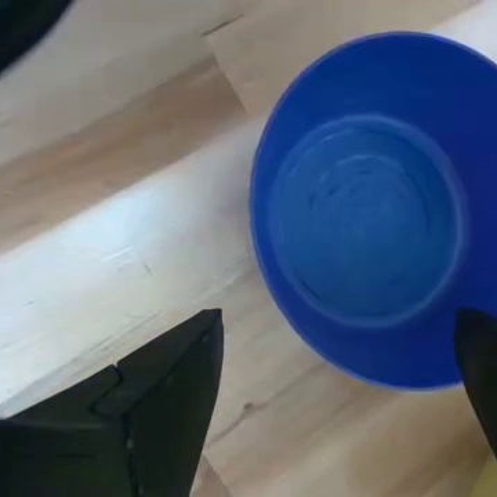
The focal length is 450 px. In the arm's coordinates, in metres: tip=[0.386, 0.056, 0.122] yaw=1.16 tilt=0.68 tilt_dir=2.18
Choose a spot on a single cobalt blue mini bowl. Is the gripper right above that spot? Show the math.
Single cobalt blue mini bowl: pixel (412, 207)
Spot straight below the gripper: (292, 336)
Error right in the picture ≈ 0.065 m
Error up in the picture ≈ 0.058 m
Picture right, in the arm's axes = (cos(yaw), sin(yaw)) = (cos(1.16), sin(1.16)) = (0.399, 0.917)
Picture up, in the arm's axes = (-sin(yaw), cos(yaw)) = (-0.917, 0.399)
Move = error right · picture right + error up · picture up = 0.065 · (0.399, 0.917) + 0.058 · (-0.917, 0.399) = (-0.027, 0.083) m
New position = tip + move = (0.386, 0.056) + (-0.027, 0.083) = (0.359, 0.139) m
Length of the move = √((-0.027)² + 0.083²) = 0.087 m
Lined up (within 0.02 m)? 0.087 ≥ 0.02, so no
